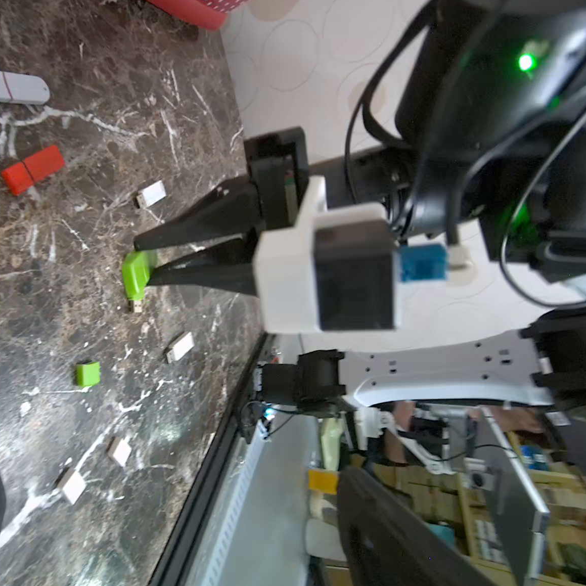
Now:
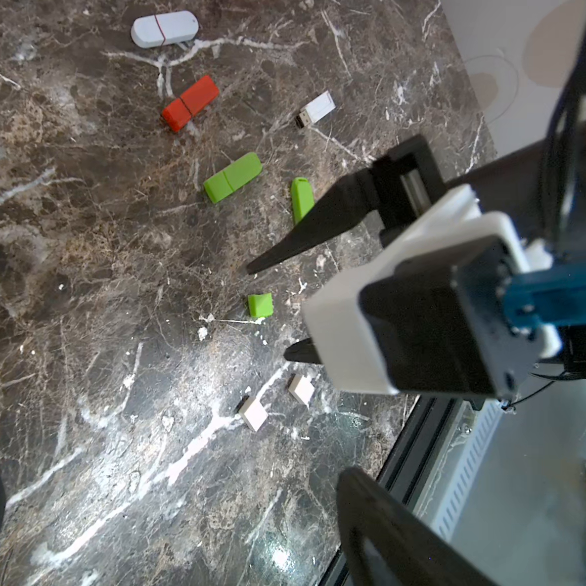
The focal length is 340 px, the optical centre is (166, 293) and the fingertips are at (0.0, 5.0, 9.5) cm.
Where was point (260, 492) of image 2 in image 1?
[71, 566]
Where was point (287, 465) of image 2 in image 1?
[101, 529]
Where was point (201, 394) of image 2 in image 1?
[18, 476]
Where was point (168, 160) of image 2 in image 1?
[3, 223]
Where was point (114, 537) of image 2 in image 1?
out of view
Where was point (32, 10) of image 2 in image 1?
out of view
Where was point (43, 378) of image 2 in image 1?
out of view
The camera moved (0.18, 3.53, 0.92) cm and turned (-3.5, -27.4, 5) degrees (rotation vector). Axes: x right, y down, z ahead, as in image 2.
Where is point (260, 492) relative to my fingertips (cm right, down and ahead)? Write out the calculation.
Match in image 1: (71, 566)
Lens distortion: small, but non-square pixels can throw off triangulation
Estimated depth ≈ 25.9 cm
Right of the camera ≈ 7.2 cm
Down from the camera ≈ 14.2 cm
Offset = (right, down, depth) − fingertips = (7.2, 14.2, 25.9) − (0.0, 5.0, 9.5) = (7.2, 9.2, 16.4) cm
Between the fingers? no
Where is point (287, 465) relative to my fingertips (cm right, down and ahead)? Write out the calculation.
Match in image 1: (101, 529)
Lens distortion: small, but non-square pixels can throw off triangulation
Estimated depth ≈ 27.5 cm
Right of the camera ≈ 9.8 cm
Down from the camera ≈ 13.0 cm
Offset = (right, down, depth) − fingertips = (9.8, 13.0, 27.5) − (0.0, 5.0, 9.5) = (9.8, 8.0, 18.0) cm
Between the fingers? no
